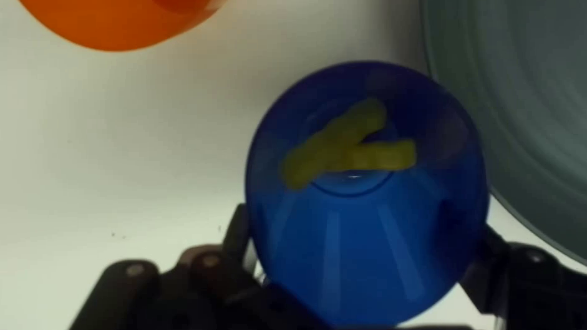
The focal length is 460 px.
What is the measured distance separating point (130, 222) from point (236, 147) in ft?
0.246

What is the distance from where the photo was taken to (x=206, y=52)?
21.7 centimetres

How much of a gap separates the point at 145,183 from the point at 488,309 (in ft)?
0.568

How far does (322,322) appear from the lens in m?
0.090

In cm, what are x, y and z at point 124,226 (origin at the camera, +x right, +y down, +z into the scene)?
(-9.4, 3.4, 24.7)

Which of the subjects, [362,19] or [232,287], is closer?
[232,287]

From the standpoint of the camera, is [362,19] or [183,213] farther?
[183,213]

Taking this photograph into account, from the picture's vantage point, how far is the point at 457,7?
0.607ft

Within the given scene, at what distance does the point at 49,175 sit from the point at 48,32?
0.076m

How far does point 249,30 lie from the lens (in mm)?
212

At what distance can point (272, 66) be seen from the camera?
0.216m

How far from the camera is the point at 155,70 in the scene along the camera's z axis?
0.221m

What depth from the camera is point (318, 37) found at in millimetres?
211

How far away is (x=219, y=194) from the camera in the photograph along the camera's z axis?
23.7 cm

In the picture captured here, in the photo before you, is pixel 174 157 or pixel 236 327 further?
pixel 174 157

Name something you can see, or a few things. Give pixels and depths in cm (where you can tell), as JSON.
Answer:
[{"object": "blue cup", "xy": [356, 263]}, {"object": "white table", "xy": [45, 158], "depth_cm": 23.9}]

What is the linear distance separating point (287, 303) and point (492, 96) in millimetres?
145

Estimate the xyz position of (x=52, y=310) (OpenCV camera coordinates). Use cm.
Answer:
(-14.6, 8.9, 26.7)
